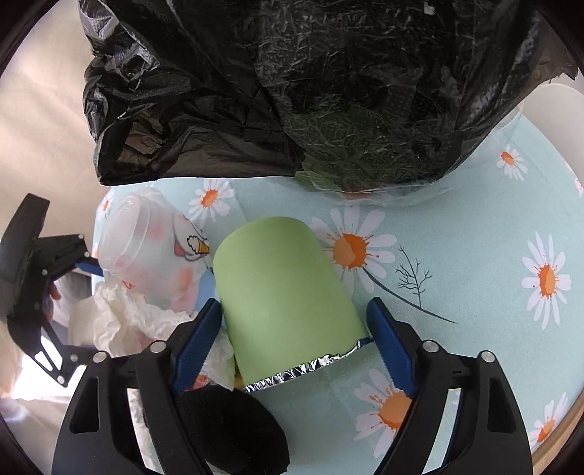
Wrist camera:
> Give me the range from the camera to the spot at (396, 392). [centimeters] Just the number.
9.6
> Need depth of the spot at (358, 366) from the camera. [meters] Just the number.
0.110
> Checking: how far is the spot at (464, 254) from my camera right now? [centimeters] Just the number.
10.8
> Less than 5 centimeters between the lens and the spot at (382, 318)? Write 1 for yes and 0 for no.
0
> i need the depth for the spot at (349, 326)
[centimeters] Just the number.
9.1
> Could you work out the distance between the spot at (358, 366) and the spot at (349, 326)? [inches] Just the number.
1.6
